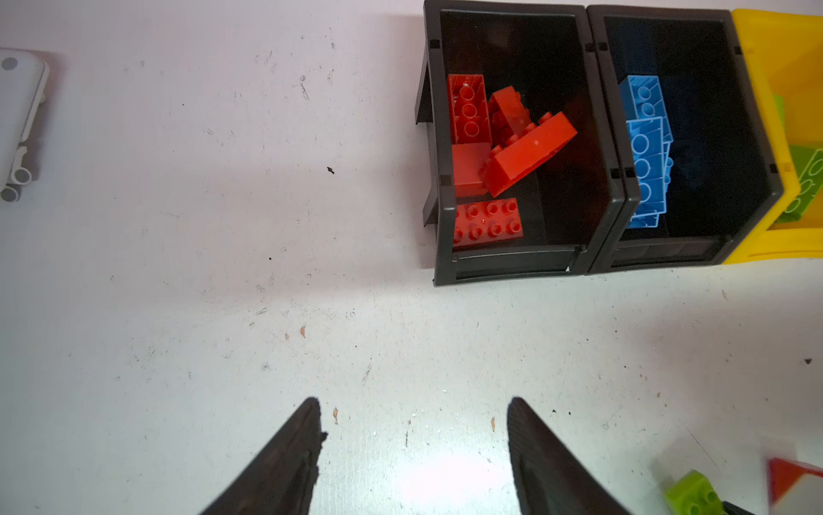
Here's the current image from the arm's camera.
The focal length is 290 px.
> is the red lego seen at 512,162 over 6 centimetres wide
No.
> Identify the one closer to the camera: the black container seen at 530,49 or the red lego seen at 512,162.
red lego
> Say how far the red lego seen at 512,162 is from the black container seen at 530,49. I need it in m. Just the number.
0.103
